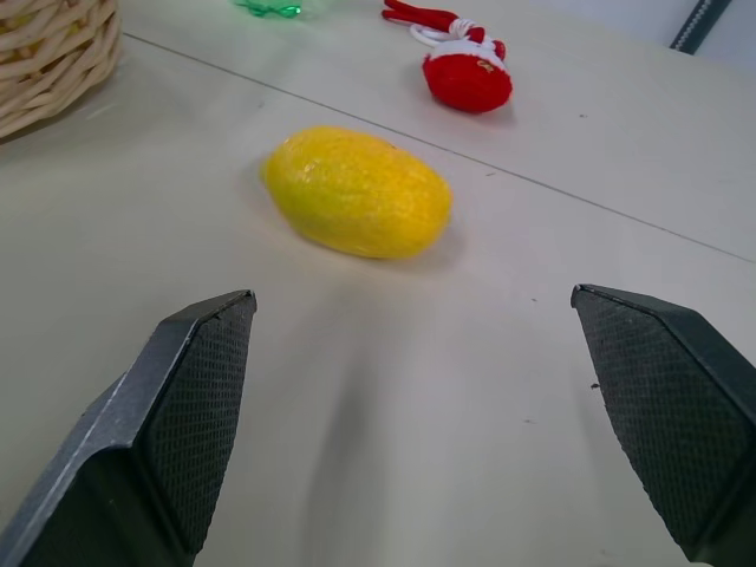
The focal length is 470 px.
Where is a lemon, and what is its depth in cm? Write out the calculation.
Location: (356, 194)
Opposite edges: (270, 159), (443, 228)
Size in the image = sqrt((443 - 270)**2 + (228 - 159)**2) = 186 px
Real size ~ 7.5 cm
Distance = focal length * real size / size in the image = 470 * 7.5 / 186 = 19.0 cm
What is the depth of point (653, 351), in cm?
7.4
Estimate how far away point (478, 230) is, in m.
0.23
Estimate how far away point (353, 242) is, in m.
0.18
